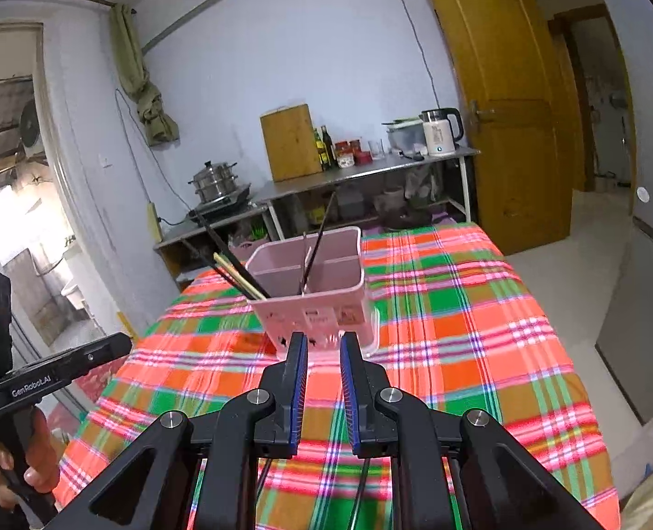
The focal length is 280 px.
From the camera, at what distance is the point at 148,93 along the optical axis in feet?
4.393

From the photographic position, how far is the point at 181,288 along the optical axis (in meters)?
1.615

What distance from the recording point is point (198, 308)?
57.4 cm

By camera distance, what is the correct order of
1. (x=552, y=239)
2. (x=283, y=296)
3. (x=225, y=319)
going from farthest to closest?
(x=552, y=239)
(x=225, y=319)
(x=283, y=296)

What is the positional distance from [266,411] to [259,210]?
53.63 inches

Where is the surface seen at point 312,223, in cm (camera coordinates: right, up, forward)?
(-8.4, 25.6, 175.2)

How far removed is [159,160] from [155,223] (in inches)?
21.30

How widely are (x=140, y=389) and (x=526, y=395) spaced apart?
56.6 centimetres

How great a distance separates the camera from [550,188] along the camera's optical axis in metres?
1.371

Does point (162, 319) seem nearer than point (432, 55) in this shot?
Yes

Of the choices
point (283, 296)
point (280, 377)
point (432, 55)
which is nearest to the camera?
point (280, 377)

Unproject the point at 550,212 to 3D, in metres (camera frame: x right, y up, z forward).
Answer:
(1.506, 0.359, 1.444)

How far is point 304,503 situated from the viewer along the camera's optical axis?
19.8cm

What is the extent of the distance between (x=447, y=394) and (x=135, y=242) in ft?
5.234

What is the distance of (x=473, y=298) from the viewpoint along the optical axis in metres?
0.373

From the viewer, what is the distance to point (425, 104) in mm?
1514

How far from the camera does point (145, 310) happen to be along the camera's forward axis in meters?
1.323

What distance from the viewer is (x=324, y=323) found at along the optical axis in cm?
34.0

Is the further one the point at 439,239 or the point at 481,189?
the point at 481,189

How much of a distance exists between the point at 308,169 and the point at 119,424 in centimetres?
161.0

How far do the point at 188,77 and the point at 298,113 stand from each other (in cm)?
83.7

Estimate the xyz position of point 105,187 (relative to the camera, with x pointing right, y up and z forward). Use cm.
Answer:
(-114.6, 41.4, 110.2)

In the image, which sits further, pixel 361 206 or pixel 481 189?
pixel 361 206
